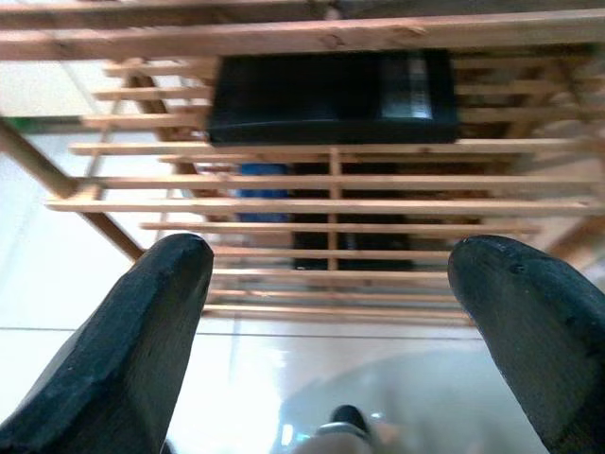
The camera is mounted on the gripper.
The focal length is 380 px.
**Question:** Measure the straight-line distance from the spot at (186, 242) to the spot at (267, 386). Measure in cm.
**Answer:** 71.8

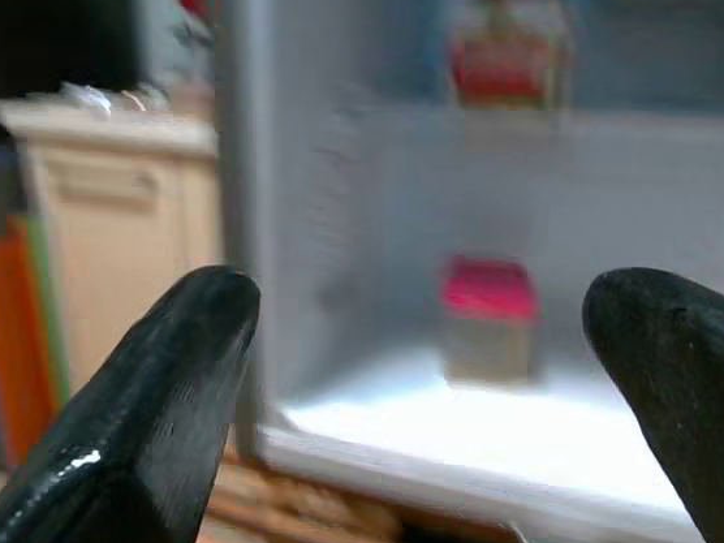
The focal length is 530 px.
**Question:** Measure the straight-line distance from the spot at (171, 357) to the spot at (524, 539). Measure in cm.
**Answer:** 32.3

